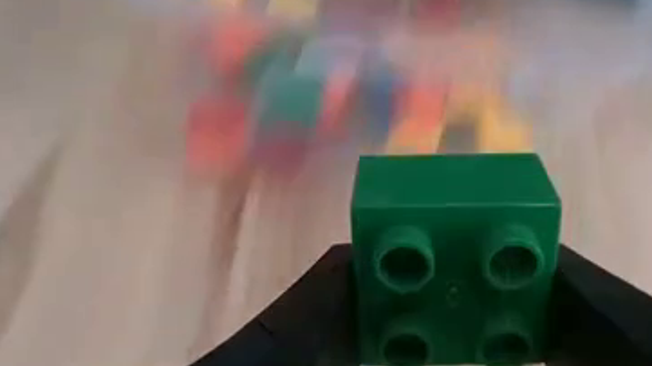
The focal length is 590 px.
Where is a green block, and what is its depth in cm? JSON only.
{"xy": [454, 211], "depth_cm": 8.6}
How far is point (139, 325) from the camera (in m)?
0.28
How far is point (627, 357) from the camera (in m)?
0.07
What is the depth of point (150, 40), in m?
0.37
